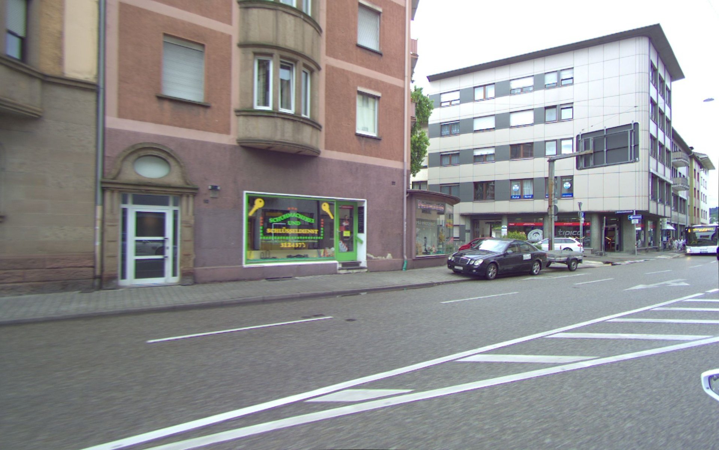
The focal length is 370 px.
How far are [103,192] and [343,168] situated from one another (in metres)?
7.27

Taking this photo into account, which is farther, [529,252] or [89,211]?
[529,252]

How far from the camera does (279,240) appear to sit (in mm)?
14501

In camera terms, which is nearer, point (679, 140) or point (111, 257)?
point (111, 257)

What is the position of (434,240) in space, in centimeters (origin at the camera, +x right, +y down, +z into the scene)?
(382, 65, 1952)

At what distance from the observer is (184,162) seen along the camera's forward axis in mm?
10428

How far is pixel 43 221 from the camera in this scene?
8.76m

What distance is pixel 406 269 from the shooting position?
14504 millimetres

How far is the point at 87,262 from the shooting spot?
917cm

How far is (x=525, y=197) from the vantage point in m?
34.9

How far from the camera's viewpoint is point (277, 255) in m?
12.3

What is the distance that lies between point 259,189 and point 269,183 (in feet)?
1.26

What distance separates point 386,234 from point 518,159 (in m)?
25.9

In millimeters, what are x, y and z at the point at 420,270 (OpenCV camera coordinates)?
(2326, 1619, 14659)

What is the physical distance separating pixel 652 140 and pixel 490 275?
30.8m

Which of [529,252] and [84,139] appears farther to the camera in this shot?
[529,252]

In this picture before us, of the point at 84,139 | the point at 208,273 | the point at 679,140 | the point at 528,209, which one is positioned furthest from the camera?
the point at 679,140

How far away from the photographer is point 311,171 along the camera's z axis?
12.7m

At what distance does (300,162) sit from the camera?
1247 cm

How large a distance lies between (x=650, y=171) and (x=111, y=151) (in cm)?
3928

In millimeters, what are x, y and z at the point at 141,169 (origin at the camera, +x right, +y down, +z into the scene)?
(-6021, -1529, 10058)

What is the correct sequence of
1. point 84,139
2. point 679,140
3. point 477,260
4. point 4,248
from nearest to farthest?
point 4,248
point 84,139
point 477,260
point 679,140

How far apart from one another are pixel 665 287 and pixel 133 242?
14684 mm
